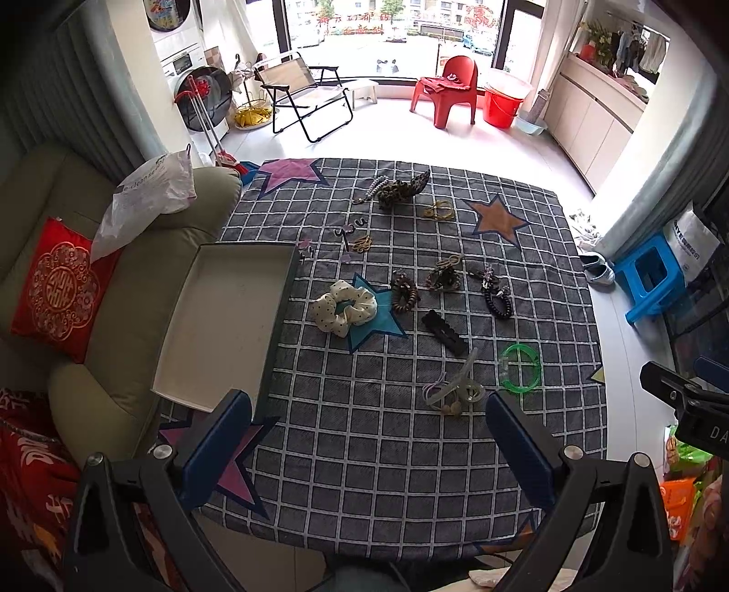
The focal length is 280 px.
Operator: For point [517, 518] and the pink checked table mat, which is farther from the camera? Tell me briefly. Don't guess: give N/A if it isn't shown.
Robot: N/A
Operator: What is the direct line distance between point [336, 146] and the beige sofa near [136, 255]? In cm, please. Use a full sentence. Don't guess: give N/A if it isn't shown.
Robot: The beige sofa near [136, 255] lies at a distance from point [336, 146] of about 136.8cm.
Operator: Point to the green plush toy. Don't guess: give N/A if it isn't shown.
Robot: N/A
Operator: Say whether the black hair clip near [444, 333] is located less than 20cm from the camera that shot this. Answer yes or no. Don't guess: give N/A if it isn't shown.
Robot: No
Operator: Depth of the empty white tray from the viewer? In cm, please. Use a full sentence. Don't guess: give N/A if it isn't shown.
Robot: Seen from the camera, the empty white tray lies at a depth of 43.4cm.
Operator: Between point [197, 436] and point [242, 281], what's closest to the camera? Use a full sentence.
Robot: Between point [197, 436] and point [242, 281], the one closer to the camera is point [197, 436].
Operator: How far does the red chair lie from the point of view of this shot? In cm, please. Use a full sentence. Don't guess: give N/A if it isn't shown.
Robot: The z-distance from the camera to the red chair is 144.4cm.
